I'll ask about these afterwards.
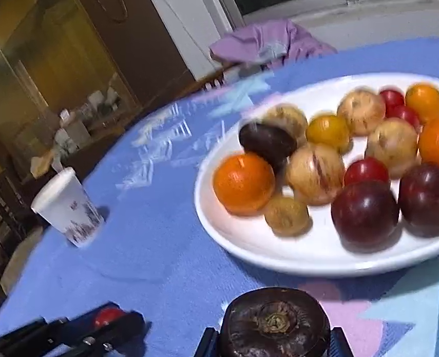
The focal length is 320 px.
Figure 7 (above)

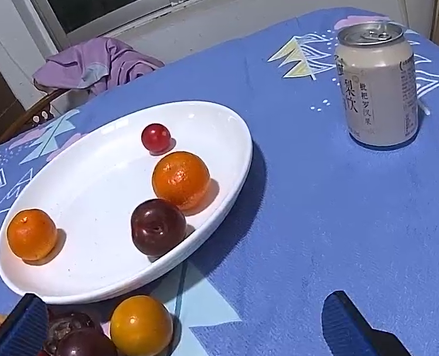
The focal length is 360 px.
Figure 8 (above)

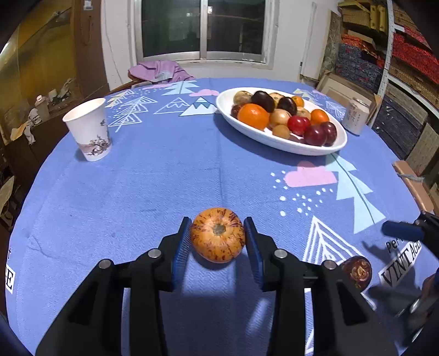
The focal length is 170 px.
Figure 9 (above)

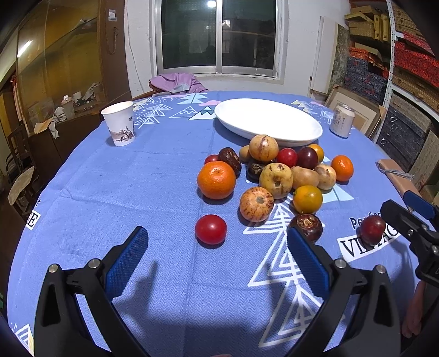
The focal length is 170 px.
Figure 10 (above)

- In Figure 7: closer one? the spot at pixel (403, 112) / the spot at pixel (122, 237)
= spot at pixel (403, 112)
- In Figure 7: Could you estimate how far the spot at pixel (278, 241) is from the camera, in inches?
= 8.2
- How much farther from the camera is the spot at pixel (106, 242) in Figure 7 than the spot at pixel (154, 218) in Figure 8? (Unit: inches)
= 4.8
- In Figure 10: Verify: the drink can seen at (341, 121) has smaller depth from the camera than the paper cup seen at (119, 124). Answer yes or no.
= no
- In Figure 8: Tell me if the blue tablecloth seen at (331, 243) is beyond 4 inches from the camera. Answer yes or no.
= yes
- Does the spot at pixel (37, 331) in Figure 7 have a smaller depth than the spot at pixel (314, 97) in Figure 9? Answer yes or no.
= yes
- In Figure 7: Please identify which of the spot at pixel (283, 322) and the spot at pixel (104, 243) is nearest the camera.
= spot at pixel (283, 322)
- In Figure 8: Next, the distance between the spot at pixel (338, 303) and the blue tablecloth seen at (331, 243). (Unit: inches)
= 5.1
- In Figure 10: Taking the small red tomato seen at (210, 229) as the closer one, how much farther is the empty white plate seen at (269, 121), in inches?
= 9.6
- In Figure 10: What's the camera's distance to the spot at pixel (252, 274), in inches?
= 5.5
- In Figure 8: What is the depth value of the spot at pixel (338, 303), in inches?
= 4.0
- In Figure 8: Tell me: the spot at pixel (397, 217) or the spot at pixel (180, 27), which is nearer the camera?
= spot at pixel (397, 217)
